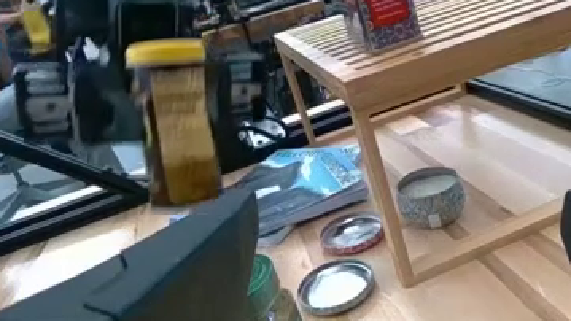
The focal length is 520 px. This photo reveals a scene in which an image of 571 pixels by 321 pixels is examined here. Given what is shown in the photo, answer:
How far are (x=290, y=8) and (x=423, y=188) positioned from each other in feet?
6.506

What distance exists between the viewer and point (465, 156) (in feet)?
1.807

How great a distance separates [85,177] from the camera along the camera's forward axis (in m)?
0.750

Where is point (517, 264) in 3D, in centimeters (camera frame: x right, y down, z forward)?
(17.1, 7.7, 36.2)

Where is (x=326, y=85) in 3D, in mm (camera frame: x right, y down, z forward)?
(33, -58, 393)

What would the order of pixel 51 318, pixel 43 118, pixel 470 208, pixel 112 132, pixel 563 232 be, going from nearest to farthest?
pixel 51 318, pixel 563 232, pixel 112 132, pixel 43 118, pixel 470 208

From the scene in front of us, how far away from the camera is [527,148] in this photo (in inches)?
20.45

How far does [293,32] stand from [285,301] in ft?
1.505

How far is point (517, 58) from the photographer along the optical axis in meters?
0.342

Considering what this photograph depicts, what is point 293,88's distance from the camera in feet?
2.332

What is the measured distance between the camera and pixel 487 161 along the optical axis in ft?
1.724

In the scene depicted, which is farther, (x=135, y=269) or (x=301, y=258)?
(x=301, y=258)

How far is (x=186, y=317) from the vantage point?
76 millimetres

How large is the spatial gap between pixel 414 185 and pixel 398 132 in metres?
0.221

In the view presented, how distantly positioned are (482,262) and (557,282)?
59 millimetres

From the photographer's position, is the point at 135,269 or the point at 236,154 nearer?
the point at 135,269

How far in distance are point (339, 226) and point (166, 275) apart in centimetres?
43.7

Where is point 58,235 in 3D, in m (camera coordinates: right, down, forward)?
(-0.301, 0.100, 0.754)

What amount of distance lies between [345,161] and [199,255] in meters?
0.543

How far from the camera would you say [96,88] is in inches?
14.20

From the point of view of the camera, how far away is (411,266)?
395 millimetres

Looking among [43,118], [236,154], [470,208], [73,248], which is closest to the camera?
[43,118]

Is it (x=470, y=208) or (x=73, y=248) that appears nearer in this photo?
(x=470, y=208)
